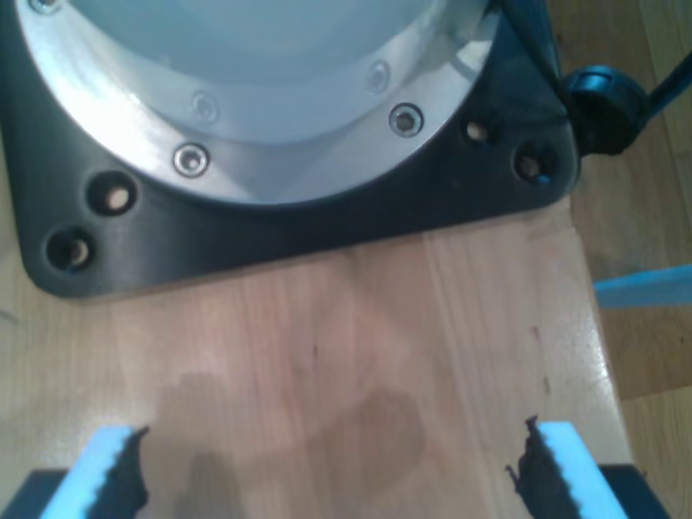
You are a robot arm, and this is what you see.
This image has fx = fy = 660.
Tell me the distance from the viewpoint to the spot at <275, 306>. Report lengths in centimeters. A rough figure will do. About 17 centimeters from the camera.
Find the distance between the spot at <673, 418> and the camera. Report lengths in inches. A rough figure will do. I'd say 37 inches.
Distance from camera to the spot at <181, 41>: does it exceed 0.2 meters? No
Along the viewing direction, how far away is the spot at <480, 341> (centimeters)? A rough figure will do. I'd say 18 centimeters.
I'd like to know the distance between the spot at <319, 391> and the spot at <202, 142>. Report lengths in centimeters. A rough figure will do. Roughly 7 centimeters in a straight line.
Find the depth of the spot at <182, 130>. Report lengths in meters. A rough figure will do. I'd say 0.14 meters.
